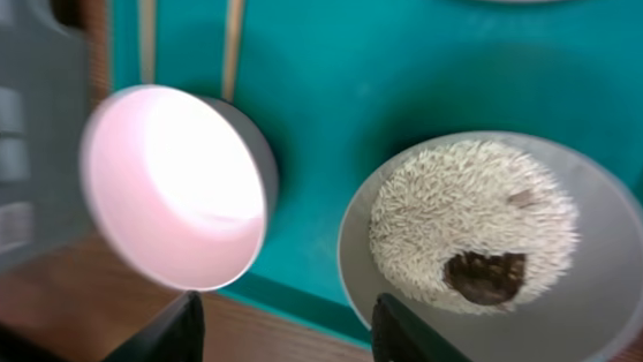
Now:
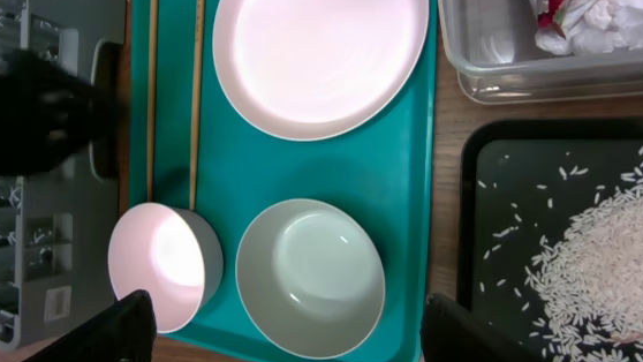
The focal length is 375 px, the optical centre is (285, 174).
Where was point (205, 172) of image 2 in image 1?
[253, 35]
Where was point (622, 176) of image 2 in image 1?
out of view
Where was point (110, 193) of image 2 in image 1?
[74, 53]
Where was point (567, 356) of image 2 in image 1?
out of view
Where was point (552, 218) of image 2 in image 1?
out of view
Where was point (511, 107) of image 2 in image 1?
out of view
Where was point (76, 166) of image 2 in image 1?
[12, 5]
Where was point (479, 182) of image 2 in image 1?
out of view
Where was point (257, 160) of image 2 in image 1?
[359, 23]
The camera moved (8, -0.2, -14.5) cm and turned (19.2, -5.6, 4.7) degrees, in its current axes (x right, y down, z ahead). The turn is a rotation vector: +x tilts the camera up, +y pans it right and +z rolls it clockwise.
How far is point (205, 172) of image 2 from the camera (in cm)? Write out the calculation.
Match in image 1: (253, 35)
Lens distortion: small
Without the rotation = (253, 35) rotated by (-19.2, 5.6, -4.7) degrees = (285, 168)
Parallax in x = 285 - 205 = 80 px
Pixels from centre = 285 - 285 = 0 px
Depth = (focal length × move right - pixels from centre × move ahead) / parallax = (375 × 8 - 0 × (-14.5)) / 80 = (3000 - 0) / 80 = 3000 / 80 = 37.5 cm
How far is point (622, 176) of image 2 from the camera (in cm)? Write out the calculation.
Match in image 1: out of view, so can't triangulate
Depth by eye ≈ 23.4 cm
